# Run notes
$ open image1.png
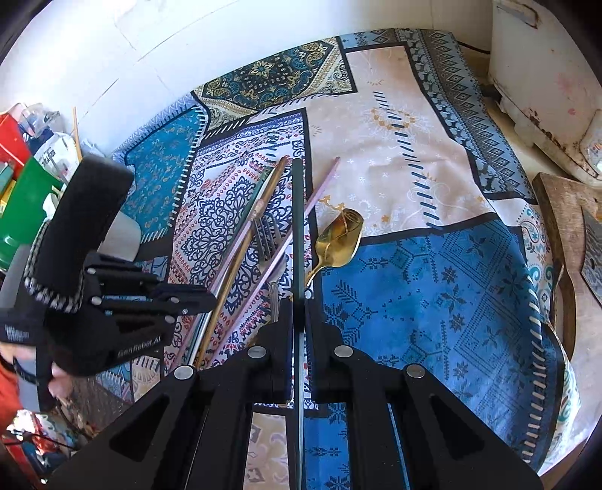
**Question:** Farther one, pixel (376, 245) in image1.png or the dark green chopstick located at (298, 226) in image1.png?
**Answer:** pixel (376, 245) in image1.png

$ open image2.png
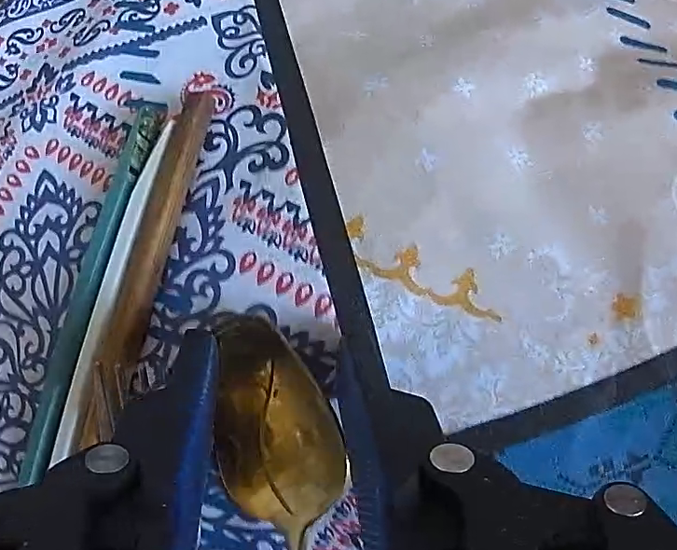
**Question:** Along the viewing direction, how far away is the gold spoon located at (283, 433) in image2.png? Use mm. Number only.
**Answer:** 118

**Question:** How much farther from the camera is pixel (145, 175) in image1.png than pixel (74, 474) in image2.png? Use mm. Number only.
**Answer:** 267

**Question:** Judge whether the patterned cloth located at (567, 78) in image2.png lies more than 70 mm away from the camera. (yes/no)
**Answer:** yes

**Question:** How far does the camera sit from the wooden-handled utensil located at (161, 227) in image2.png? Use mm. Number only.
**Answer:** 139

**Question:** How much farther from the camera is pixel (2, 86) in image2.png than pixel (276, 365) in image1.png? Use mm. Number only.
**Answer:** 94

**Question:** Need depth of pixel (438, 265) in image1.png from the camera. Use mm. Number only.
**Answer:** 154

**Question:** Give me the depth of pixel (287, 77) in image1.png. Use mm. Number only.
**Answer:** 278

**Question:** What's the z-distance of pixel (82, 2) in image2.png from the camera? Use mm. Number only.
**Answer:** 171

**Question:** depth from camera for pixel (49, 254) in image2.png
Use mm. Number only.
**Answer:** 146

